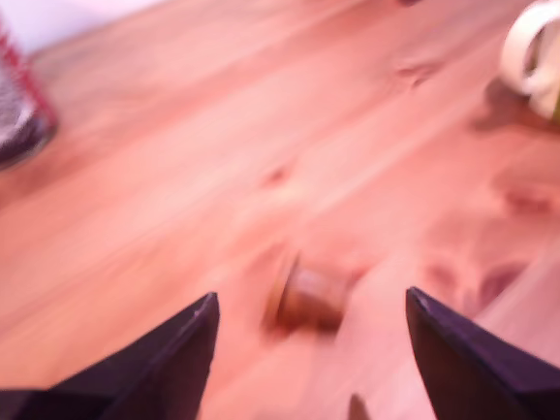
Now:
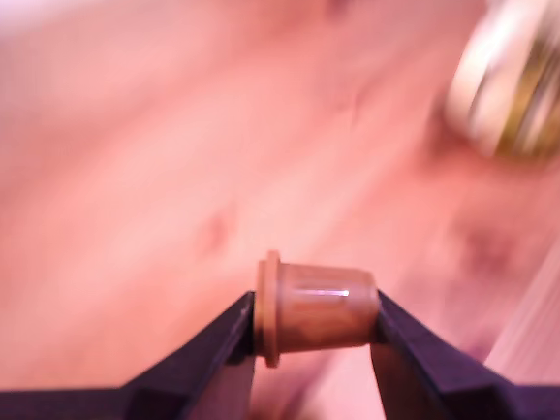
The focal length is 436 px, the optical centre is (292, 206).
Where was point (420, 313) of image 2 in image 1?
[454, 245]
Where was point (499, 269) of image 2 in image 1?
[537, 215]
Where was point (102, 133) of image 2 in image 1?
[193, 93]
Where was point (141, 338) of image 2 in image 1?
[211, 244]
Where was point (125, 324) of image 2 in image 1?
[199, 233]
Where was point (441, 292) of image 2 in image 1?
[476, 230]
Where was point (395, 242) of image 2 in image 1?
[439, 187]
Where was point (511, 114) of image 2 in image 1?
out of view
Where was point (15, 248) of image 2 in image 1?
[119, 174]
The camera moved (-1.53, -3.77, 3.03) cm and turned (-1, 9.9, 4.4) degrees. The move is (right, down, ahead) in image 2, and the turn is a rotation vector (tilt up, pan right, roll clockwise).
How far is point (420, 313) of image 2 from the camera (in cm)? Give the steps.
In image 1: (454, 245)
Lens distortion: small
With the camera's turn undone = (454, 245) rotated by (1, -9.9, -4.4) degrees = (375, 227)
Disparity in y = 227 − 313 = -86 px
Pixels from centre = 227 − 206 = 21 px
Depth = (focal length × move down − pixels from centre × move ahead) ÷ disparity = (436 × (-3.77) − 21 × 3.03) ÷ (-86) = (-1643.72 − 63.63) ÷ (-86) = -1707.35 ÷ (-86) = 19.9 cm
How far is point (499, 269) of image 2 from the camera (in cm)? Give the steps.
In image 1: (537, 215)
Lens distortion: small
With the camera's turn undone = (537, 215) rotated by (1, -9.9, -4.4) degrees = (446, 192)
Disparity in y = 192 − 269 = -77 px
Pixels from centre = 192 − 206 = -14 px
Depth = (focal length × move down − pixels from centre × move ahead) ÷ disparity = (436 × (-3.77) − (-14) × 3.03) ÷ (-77) = (-1643.72 − (-42.42)) ÷ (-77) = -1601.3 ÷ (-77) = 20.8 cm
